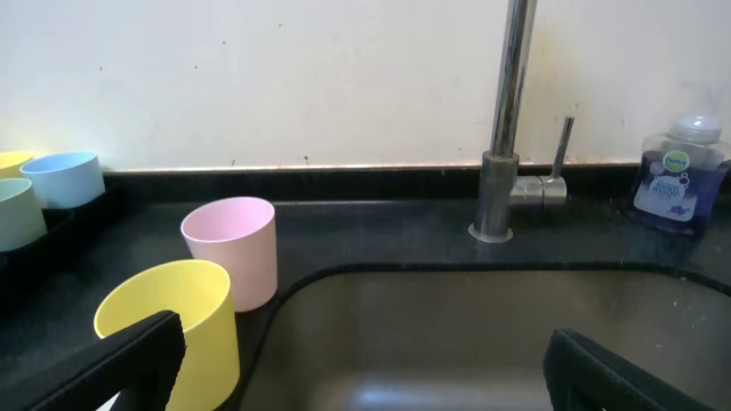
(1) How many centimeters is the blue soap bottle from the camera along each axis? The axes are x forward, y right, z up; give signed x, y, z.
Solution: (38.1, 32.8, 4.3)
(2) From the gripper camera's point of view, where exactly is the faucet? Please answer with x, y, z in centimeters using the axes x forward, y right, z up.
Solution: (37.1, 14.2, 2.0)
